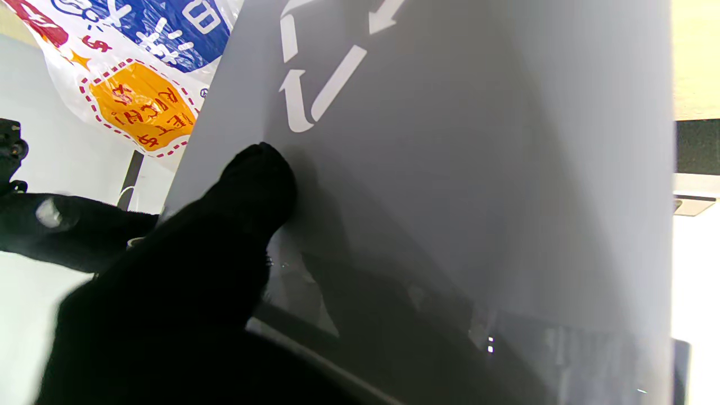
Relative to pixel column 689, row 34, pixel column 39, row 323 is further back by 45.0 centimetres.
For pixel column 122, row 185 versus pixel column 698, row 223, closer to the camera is pixel column 698, row 223.
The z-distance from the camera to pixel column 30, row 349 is 66.8 centimetres.
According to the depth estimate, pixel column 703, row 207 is 38.6 centimetres from the camera.
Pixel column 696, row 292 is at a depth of 36.8 centimetres.
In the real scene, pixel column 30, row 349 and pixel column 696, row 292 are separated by 120.9 centimetres, point to point.
